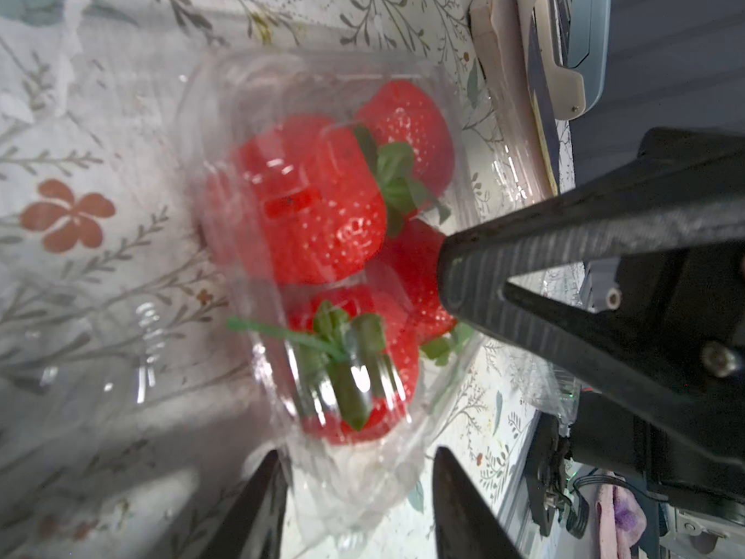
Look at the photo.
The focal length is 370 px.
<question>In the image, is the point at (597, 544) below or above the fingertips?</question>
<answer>below</answer>
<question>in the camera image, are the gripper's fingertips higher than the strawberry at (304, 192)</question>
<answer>no</answer>
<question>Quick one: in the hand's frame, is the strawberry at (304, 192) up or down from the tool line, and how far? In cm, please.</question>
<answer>6.5 up</answer>
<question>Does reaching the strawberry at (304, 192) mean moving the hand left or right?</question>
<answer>left</answer>
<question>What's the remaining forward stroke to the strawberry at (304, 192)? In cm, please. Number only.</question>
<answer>1.2</answer>
